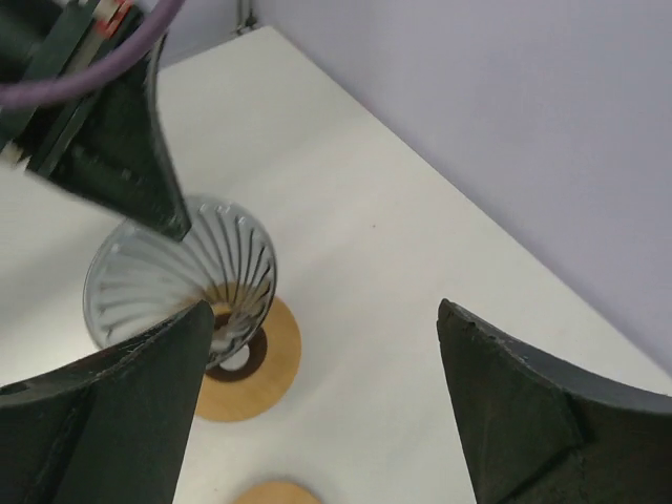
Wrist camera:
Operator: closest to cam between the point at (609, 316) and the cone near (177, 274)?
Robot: The cone near (177, 274)
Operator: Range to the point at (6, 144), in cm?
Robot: About 17.9 cm
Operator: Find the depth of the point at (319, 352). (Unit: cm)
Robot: About 50.5 cm
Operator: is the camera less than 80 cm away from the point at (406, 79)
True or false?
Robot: True
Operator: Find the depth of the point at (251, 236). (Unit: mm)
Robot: About 260 mm
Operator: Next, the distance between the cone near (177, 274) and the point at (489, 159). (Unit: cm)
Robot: About 48.6 cm
